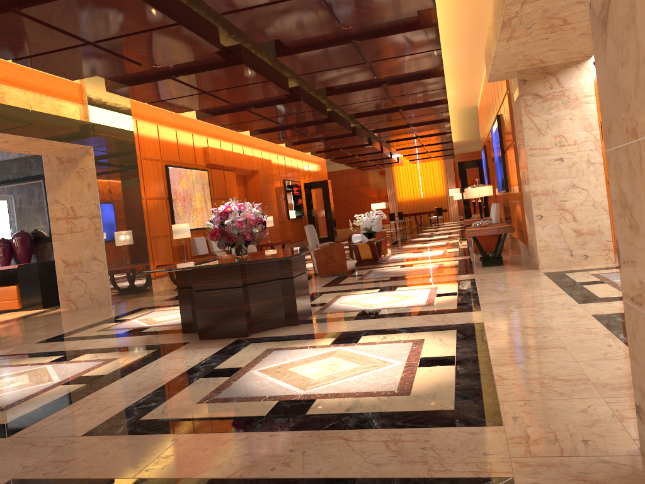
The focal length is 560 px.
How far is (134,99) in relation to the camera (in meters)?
8.84

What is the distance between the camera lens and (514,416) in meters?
2.70

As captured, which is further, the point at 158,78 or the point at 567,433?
the point at 158,78

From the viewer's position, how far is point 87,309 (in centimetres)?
935

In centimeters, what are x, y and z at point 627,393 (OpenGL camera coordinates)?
(154, -88, -282)

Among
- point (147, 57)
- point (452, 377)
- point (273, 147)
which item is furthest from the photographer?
point (273, 147)

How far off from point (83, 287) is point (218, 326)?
5257 mm

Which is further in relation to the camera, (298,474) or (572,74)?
(572,74)

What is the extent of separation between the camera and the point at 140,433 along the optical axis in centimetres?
308

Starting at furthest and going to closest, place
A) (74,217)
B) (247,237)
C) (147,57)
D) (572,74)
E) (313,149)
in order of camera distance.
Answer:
(313,149) > (74,217) > (572,74) > (147,57) > (247,237)

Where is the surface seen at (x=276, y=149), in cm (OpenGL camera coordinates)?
(-161, 247, -1972)

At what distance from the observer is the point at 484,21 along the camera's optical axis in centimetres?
989

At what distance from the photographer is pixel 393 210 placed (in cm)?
3248

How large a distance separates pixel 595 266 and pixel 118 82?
7.09 m

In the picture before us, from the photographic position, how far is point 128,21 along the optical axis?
18.6 feet

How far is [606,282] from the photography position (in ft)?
20.0

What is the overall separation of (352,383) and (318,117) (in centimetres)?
945

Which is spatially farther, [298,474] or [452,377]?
[452,377]

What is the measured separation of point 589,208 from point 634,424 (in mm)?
5541

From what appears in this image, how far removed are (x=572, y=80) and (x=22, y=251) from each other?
10051 mm

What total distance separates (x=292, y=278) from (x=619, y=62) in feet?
13.7

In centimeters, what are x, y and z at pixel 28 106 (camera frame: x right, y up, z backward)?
(-439, 169, -834)

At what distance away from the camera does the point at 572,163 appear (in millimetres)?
7468
